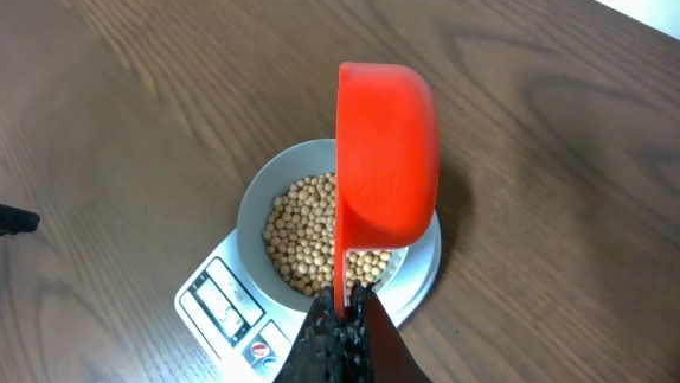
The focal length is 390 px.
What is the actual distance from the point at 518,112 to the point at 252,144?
24.8 cm

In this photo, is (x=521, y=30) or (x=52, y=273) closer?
(x=521, y=30)

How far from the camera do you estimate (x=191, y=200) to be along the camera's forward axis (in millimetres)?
377

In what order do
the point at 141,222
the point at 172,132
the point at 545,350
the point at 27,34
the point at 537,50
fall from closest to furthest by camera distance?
1. the point at 545,350
2. the point at 537,50
3. the point at 141,222
4. the point at 172,132
5. the point at 27,34

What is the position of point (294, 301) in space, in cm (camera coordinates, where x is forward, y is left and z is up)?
(25.5, 3.0, -7.3)

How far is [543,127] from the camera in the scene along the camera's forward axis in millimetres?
328

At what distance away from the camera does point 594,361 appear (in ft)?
0.893

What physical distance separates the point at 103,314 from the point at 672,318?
0.467m

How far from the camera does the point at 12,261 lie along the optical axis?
15.72 inches

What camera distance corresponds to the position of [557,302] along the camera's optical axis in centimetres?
28.8

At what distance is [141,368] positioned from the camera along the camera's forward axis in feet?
1.106

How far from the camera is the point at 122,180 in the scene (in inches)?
15.77

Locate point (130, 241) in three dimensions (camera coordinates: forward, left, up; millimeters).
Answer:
(377, 207, -49)

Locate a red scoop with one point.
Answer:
(387, 155)

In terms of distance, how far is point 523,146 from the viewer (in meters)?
0.326

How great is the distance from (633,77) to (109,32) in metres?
0.565

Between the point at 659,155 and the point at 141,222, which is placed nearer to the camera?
the point at 659,155

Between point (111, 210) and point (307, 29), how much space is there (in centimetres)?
28.0
